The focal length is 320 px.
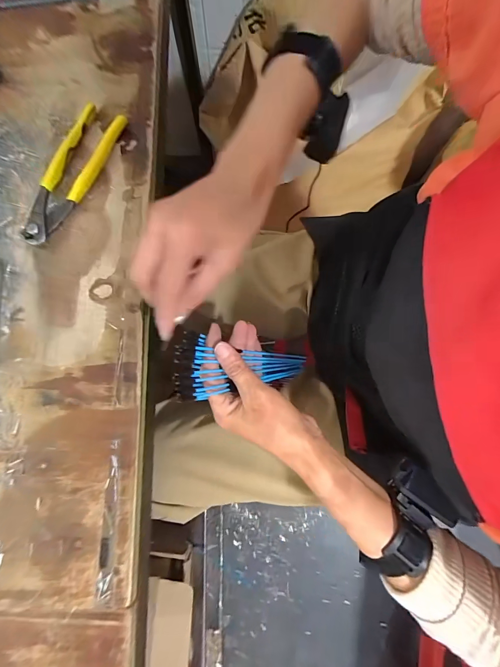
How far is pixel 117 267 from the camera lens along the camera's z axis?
1.055 feet

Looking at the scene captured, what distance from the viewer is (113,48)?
0.375 meters

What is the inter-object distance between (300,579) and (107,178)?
3.848 feet

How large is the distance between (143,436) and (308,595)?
3.390ft

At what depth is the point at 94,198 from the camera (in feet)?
1.108

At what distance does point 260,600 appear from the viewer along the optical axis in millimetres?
967

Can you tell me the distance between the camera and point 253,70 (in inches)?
26.31

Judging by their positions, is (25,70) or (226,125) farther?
(226,125)

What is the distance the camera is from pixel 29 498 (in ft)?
0.928

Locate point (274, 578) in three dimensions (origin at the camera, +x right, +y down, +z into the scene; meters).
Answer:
(0.075, 0.752, 0.982)

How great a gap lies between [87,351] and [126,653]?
0.253 m

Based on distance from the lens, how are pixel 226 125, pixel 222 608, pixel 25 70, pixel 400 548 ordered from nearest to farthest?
pixel 400 548 < pixel 25 70 < pixel 226 125 < pixel 222 608

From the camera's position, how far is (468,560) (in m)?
0.281

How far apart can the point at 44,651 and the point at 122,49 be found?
605mm

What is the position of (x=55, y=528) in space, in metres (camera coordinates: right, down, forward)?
(-0.169, 0.169, 0.277)

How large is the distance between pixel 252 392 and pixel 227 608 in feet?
3.436

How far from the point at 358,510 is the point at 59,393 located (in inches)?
11.15

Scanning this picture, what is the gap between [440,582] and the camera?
257 mm

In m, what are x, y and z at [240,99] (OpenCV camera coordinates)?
(-0.021, -0.535, 0.730)

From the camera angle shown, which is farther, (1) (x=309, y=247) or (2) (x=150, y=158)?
(1) (x=309, y=247)

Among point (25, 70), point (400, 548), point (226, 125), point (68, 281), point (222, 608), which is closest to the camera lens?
point (400, 548)

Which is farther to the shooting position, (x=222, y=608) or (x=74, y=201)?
(x=222, y=608)

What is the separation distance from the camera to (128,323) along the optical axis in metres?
0.311
